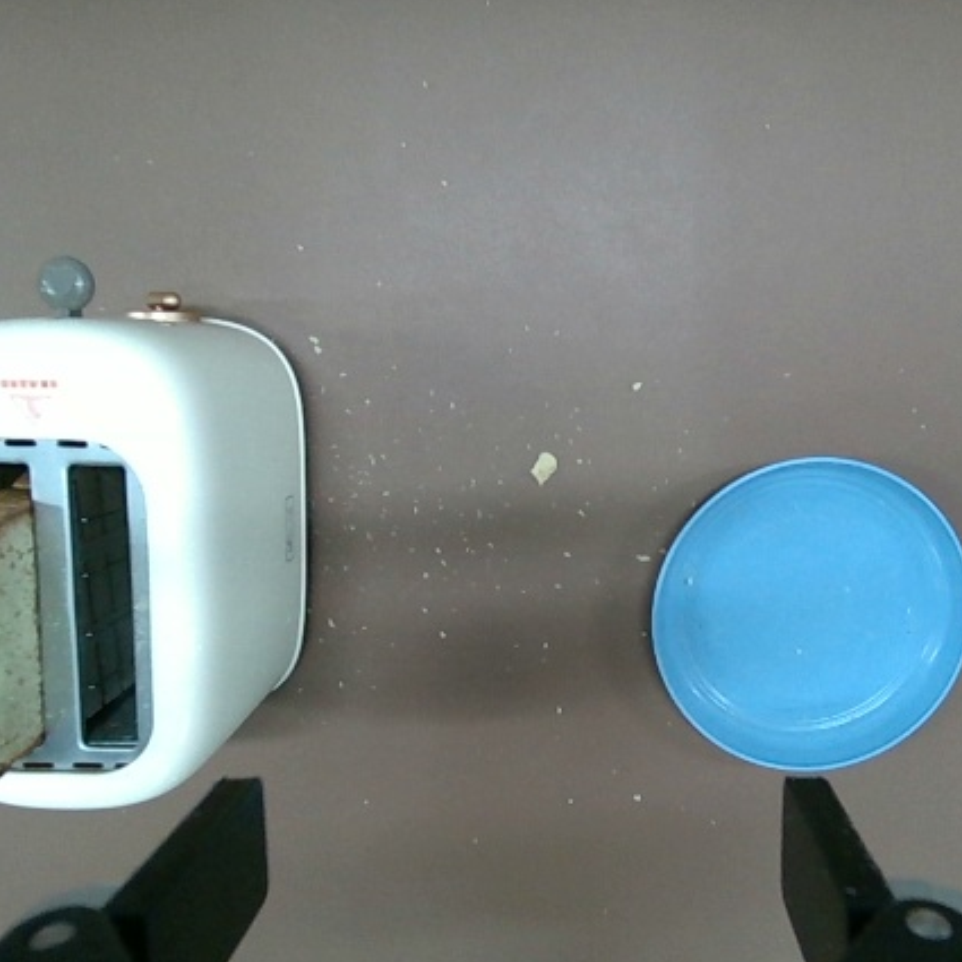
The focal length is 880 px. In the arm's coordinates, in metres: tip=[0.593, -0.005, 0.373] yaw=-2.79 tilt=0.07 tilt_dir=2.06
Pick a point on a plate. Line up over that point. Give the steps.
Plate: at (813, 589)
Spot straight below the gripper: (559, 467)
Error right in the picture ≈ 0.158 m
Error up in the picture ≈ -0.080 m
Picture right, in the arm's axes = (cos(yaw), sin(yaw)) = (cos(-2.79), sin(-2.79)) = (-0.939, -0.344)
Picture up, in the arm's axes = (-sin(yaw), cos(yaw)) = (0.344, -0.939)
Move = error right × picture right + error up × picture up = 0.158 × (-0.939, -0.344) + (-0.080) × (0.344, -0.939) = (-0.176, 0.021) m
Target = tip + move = (0.593, -0.005) + (-0.176, 0.021) = (0.417, 0.016) m
Length of the move = √((-0.176)² + 0.021²) = 0.177 m
Lined up before moving (within 0.02 m)? 0.177 ≥ 0.02, so no
